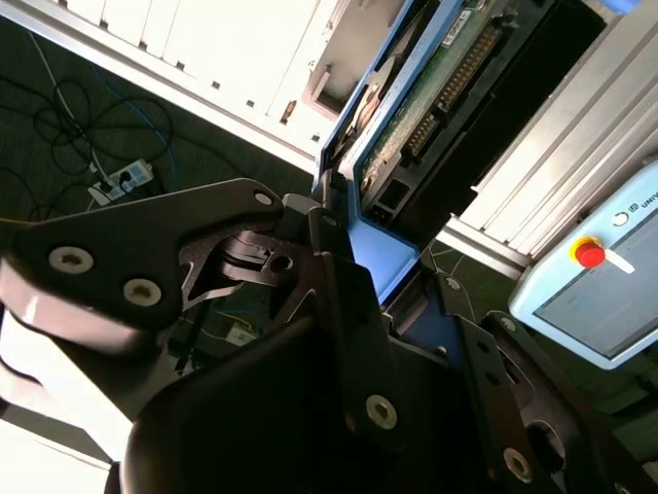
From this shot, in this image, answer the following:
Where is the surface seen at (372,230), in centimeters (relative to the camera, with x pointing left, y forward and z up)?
(-1.4, 13.0, 0.5)

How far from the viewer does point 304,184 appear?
136.3cm

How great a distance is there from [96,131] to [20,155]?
0.283 meters

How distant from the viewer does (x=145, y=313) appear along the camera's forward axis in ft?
0.222

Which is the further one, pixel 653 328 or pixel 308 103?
pixel 653 328

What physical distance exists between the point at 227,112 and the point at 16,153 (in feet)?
4.148

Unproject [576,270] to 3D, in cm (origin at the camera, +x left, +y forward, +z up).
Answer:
(-30.5, 49.5, -3.1)

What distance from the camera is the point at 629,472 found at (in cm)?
8.7

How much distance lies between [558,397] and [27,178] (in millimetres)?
1665

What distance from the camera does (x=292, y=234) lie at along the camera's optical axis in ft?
0.382

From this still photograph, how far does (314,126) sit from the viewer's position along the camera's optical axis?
44.8 cm

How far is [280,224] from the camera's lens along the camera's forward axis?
11.6cm

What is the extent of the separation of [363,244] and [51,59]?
1.432m

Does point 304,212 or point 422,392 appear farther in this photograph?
point 304,212

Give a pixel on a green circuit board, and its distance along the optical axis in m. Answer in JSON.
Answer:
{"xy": [411, 124], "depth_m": 0.128}

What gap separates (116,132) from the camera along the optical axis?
50.41 inches

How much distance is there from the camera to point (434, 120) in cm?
12.0

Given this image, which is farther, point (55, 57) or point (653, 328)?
point (55, 57)
